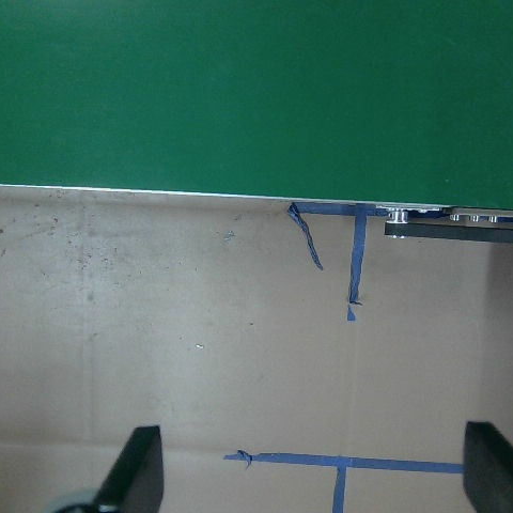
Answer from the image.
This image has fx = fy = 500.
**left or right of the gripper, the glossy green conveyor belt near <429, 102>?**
It's right for the glossy green conveyor belt near <429, 102>.

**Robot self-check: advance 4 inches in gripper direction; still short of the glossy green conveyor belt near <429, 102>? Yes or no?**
Yes

